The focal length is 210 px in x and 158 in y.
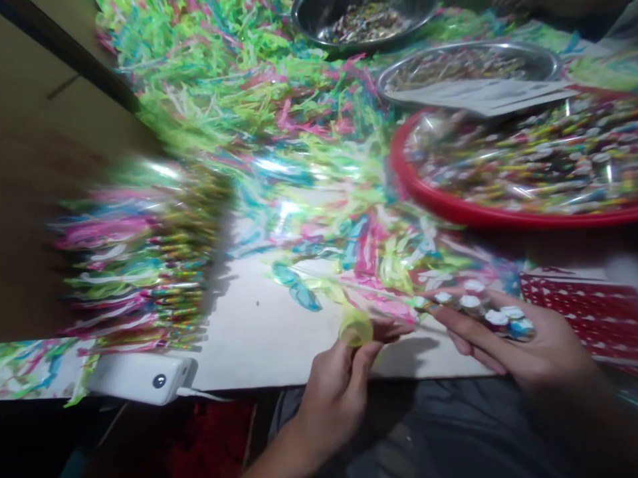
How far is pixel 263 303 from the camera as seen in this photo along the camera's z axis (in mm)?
363

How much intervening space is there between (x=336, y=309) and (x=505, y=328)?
0.22m

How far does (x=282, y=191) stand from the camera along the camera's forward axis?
489 mm

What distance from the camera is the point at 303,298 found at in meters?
0.34

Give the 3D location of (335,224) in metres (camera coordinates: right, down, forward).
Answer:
(0.027, -0.032, 0.346)

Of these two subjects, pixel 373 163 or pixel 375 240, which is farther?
pixel 373 163

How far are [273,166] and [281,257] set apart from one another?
11.33 inches

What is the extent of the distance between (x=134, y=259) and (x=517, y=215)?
0.56m

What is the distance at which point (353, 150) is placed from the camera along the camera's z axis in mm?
445

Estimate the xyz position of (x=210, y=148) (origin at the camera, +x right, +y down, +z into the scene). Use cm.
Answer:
(-27.6, -30.5, 55.1)

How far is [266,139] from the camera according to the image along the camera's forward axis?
1.778ft

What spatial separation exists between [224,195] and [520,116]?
0.56 meters

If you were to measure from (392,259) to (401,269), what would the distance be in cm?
2.3

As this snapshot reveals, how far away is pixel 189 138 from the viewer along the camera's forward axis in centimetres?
57.4

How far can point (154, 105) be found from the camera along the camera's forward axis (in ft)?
1.83

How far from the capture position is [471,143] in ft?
1.03

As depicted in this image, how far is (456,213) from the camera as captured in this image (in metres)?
0.26

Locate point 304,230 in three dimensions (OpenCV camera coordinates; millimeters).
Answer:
(-25, -20, 383)

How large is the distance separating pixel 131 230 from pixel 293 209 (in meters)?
0.28
